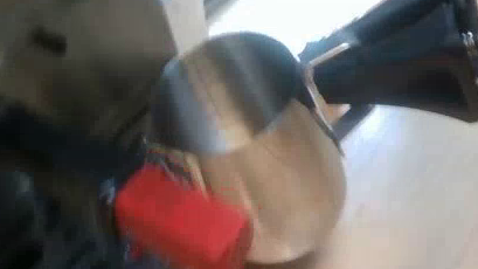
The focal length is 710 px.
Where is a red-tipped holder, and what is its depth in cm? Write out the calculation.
Pixel: (200, 233)
Opposite edges: (120, 193), (244, 257)
Apparent span = sqrt((244 - 120)**2 + (257 - 193)**2) = 140 px
True span ~ 4.8 cm
Depth = focal length * true span / apparent span = 710 * 4.8 / 140 = 24.3 cm
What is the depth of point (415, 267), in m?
0.44
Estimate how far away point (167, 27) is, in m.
0.54
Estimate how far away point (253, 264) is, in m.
0.45
